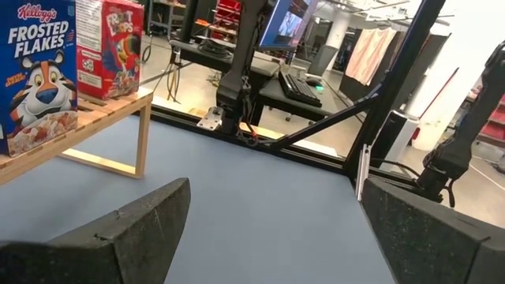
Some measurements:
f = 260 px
- Would a 61mm advance of the TCP along its approach vector fall short of the blue cereal box at (37, 31)? True or false?
- True
- What left-right shift would put the TCP in line with the blue cereal box at (37, 31)? (Unit: mm)
- Left 171mm
- How big is the sideways gap from the hand to the red box at (109, 18), and which way? (Unit: mm)
- Left 185mm
- what's the forward distance to the red box at (109, 18) from the fingertips along the tool axis
(Unit: mm)
- 239mm
